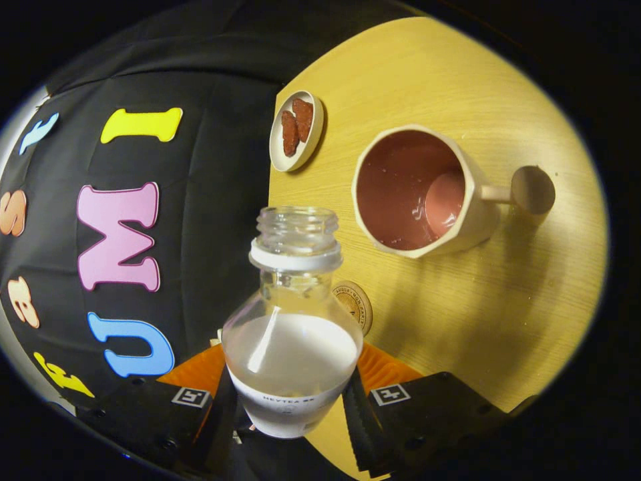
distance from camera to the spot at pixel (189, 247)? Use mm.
552 millimetres.
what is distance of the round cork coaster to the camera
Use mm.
297 millimetres.
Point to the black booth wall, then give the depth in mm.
(220, 200), 602 millimetres
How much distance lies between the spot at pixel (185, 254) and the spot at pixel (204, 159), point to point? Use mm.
342 millimetres.
